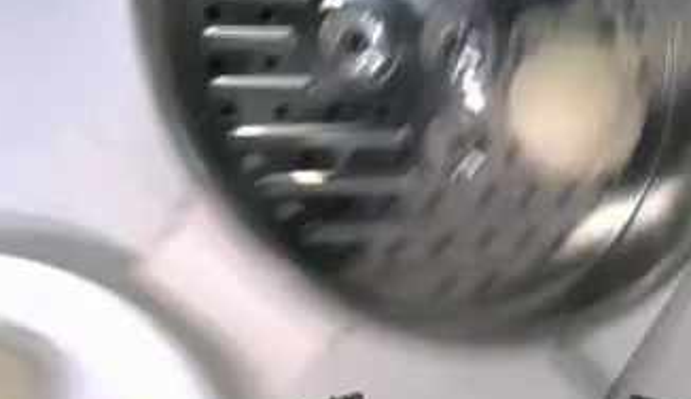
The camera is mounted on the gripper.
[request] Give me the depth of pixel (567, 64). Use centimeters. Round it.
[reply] 39 centimeters.
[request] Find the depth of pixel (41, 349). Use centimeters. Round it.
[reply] 45 centimeters.
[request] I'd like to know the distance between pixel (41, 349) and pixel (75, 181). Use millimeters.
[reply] 103 millimeters.
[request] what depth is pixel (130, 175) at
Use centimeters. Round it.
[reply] 47 centimeters.
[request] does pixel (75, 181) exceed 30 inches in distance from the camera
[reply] No.
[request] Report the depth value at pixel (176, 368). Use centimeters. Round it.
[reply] 46 centimeters.
